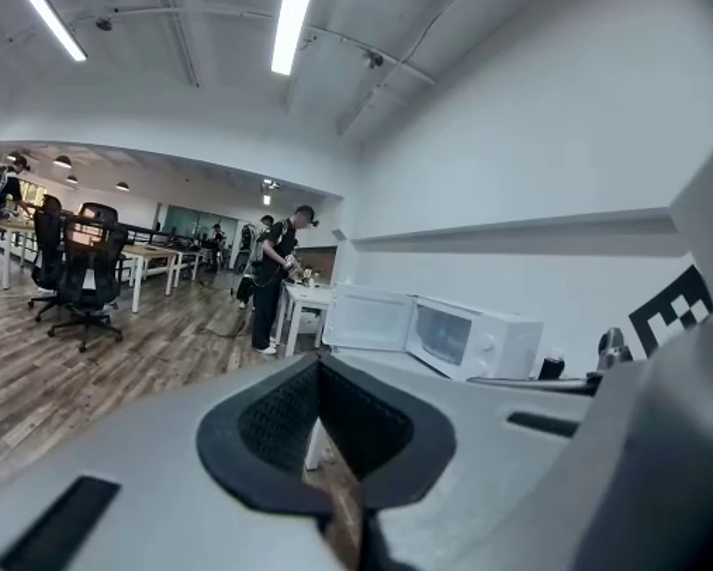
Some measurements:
The point at x=373, y=144 has a depth from the camera of 2.8 m.
Comparing how far the point at x=440, y=383 and the point at x=386, y=107 are from the camera, the farther is the point at x=386, y=107.
Measured from the camera, the closer of the point at x=218, y=246 and the point at x=235, y=93 is the point at x=235, y=93.
The camera sees the point at x=377, y=187 at a depth of 2.6 m.
Looking through the camera, the point at x=228, y=121 is about 2.2 m away.
